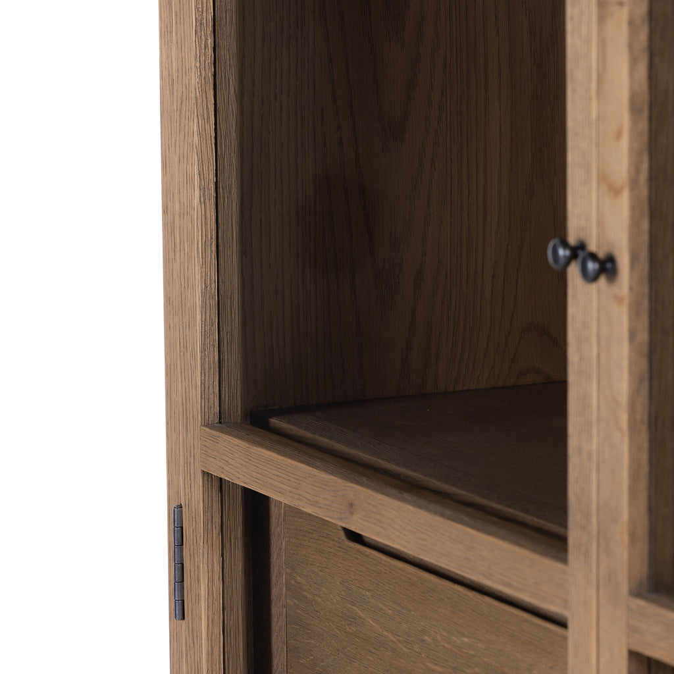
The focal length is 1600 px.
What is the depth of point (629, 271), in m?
0.914
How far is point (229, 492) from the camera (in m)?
1.347
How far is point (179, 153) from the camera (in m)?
1.350
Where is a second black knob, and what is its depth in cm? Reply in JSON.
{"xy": [595, 266], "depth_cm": 92.3}
